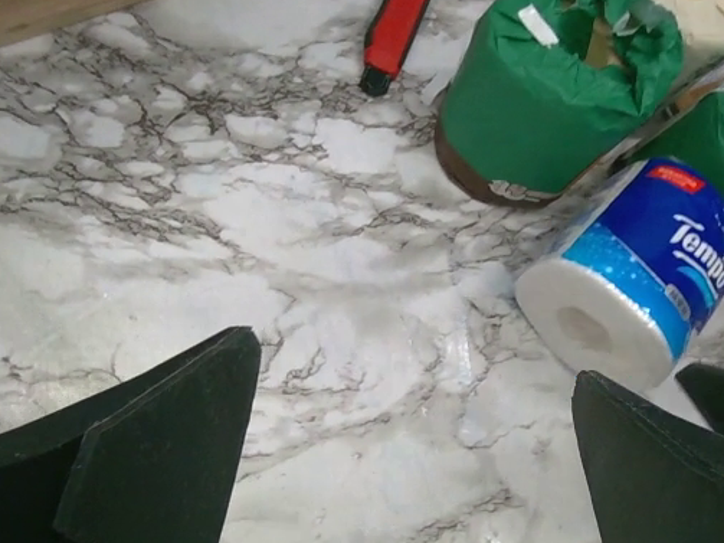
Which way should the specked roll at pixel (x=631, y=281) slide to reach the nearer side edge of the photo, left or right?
right
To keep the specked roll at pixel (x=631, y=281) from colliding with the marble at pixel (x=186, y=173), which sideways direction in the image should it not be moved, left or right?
left
